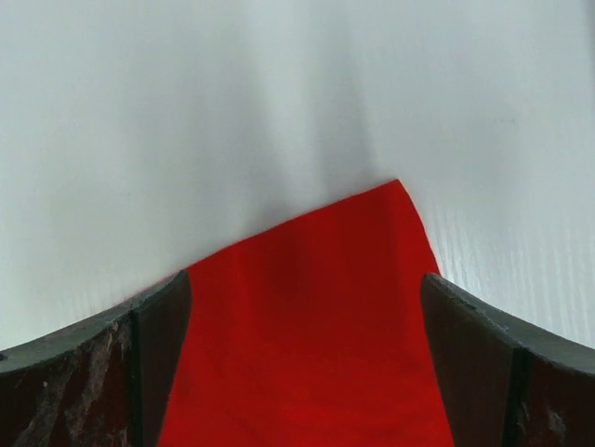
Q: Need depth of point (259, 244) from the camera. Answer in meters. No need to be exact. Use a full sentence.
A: Relative to the camera, point (259, 244) sits at a depth of 0.18 meters.
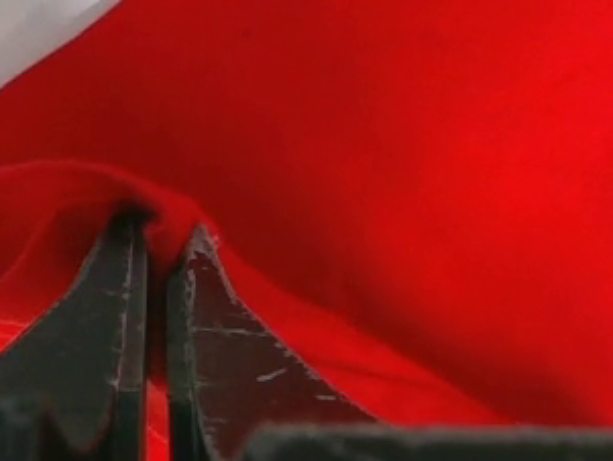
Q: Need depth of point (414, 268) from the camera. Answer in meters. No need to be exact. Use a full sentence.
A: Relative to the camera, point (414, 268) sits at a depth of 0.24 meters.
